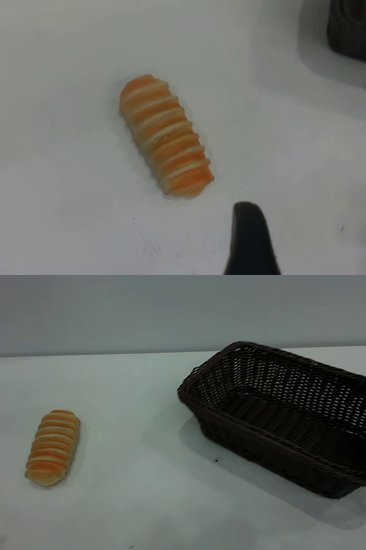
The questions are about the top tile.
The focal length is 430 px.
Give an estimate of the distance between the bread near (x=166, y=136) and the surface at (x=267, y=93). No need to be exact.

about 15 cm

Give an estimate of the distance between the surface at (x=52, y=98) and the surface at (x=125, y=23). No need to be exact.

about 13 cm

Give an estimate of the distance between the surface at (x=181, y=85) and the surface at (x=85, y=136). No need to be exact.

about 13 cm

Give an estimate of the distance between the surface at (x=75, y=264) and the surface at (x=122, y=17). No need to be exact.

about 30 cm

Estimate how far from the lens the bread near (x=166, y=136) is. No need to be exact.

about 46 cm

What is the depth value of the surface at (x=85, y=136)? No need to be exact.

about 50 cm

